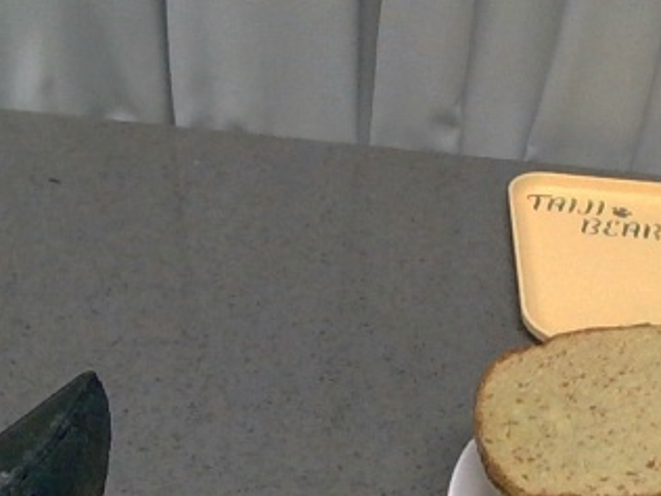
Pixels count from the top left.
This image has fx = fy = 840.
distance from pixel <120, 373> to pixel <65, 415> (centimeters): 43.1
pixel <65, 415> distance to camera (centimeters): 8.9
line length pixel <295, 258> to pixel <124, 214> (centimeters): 14.6
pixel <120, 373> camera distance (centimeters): 50.5
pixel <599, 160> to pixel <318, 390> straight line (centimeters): 37.9
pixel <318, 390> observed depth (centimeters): 49.5
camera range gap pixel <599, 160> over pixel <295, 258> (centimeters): 12.1
